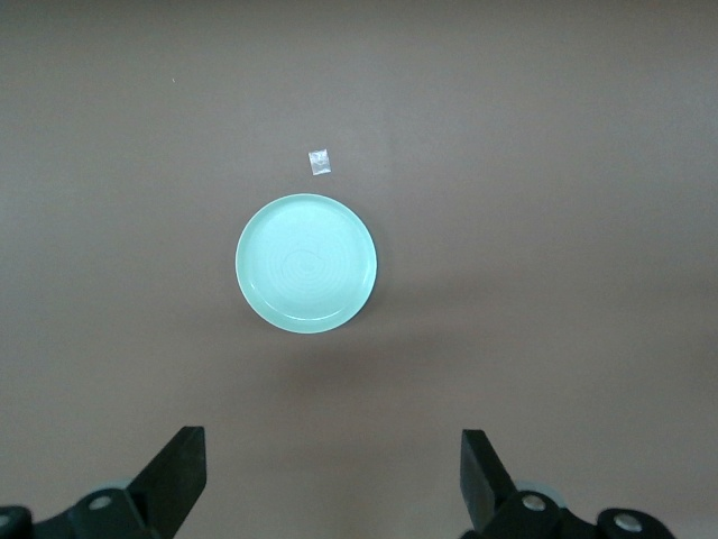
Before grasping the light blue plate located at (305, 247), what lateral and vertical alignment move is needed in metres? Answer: left 0.067 metres, then up 0.061 metres
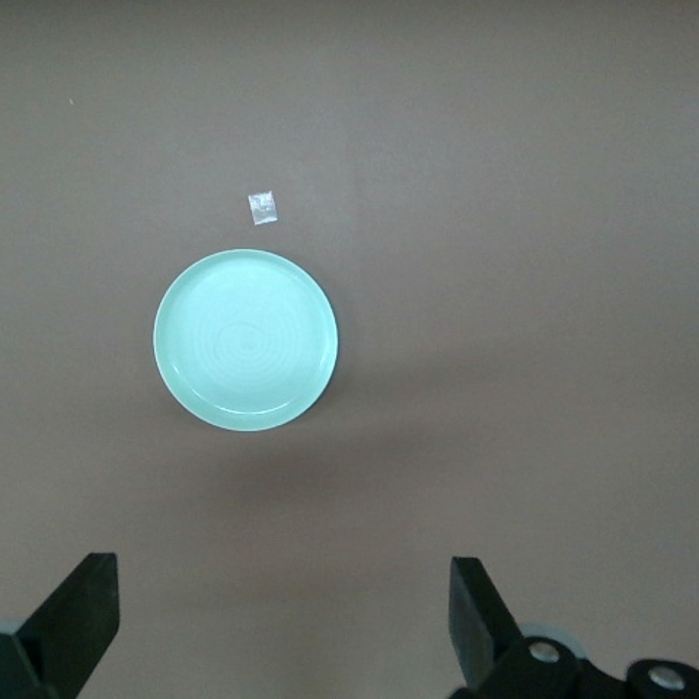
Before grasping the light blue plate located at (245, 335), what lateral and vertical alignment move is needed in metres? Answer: left 0.070 metres, then up 0.046 metres
